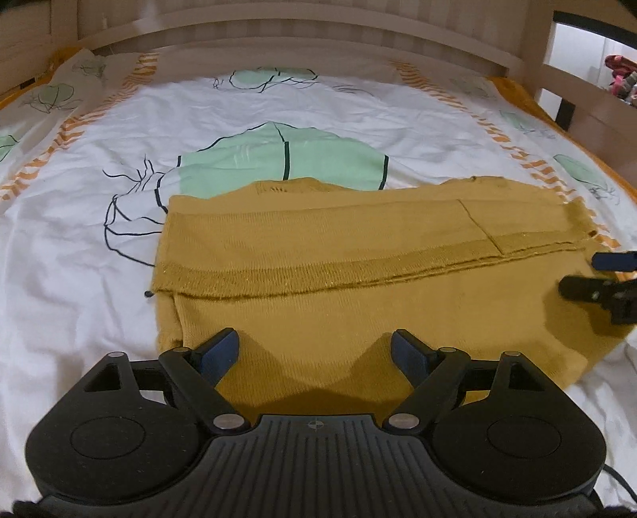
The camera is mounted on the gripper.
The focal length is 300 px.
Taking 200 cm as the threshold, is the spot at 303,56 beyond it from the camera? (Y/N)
N
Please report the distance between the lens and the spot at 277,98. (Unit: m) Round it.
around 0.46 m
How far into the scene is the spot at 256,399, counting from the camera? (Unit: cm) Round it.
around 12 cm
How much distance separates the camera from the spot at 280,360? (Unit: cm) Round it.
around 13 cm
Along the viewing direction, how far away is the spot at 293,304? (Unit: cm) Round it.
around 15 cm
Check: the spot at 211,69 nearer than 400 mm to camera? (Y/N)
N
